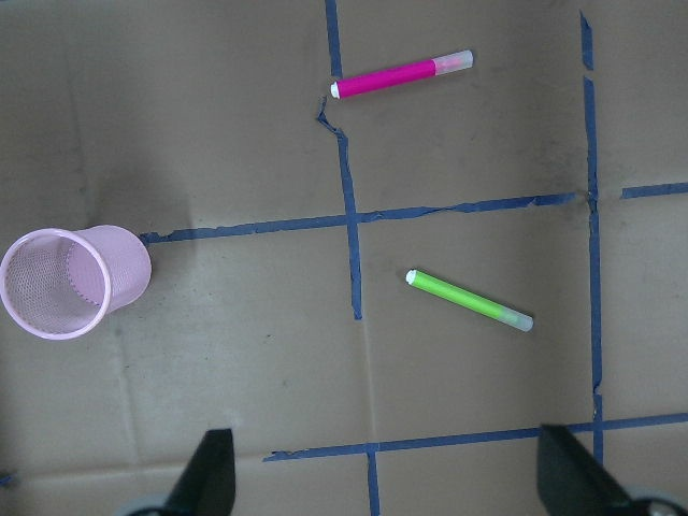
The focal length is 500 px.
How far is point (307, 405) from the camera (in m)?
0.513
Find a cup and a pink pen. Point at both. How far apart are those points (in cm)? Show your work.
Cup: pixel (70, 282), depth ~ 48.0 cm
Pink pen: pixel (401, 74), depth ~ 46.2 cm
Difference across the image ~ 37.3 cm
Depth difference = 48.0 - 46.2 = 1.8 cm
Total distance = sqrt(difference across the image**2 + depth difference**2) = sqrt(37.3**2 + 1.8**2) = 37.3 cm
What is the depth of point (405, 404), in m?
0.514
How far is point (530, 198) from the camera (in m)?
0.489
